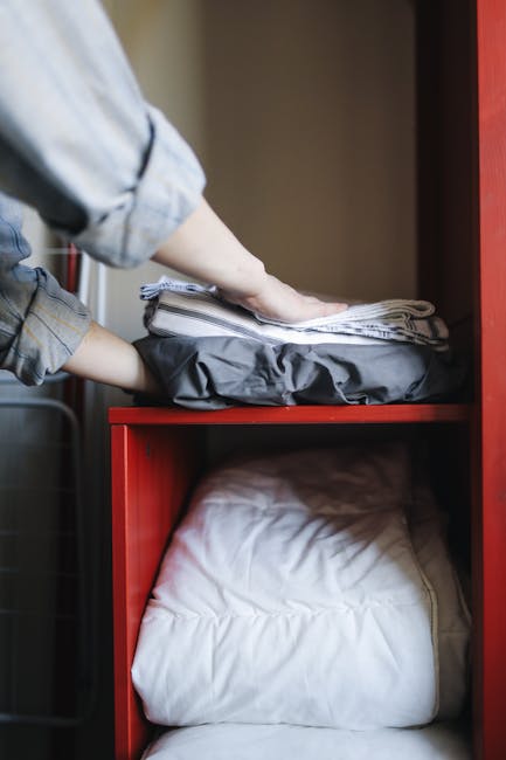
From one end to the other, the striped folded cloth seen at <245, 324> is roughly 35.7 centimetres.
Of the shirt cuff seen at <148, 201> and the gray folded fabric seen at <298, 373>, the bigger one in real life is the gray folded fabric.
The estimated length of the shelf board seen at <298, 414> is 40.8 centimetres.
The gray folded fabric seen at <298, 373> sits 96.1 centimetres from the camera.
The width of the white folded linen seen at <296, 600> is 38.7 centimetres.
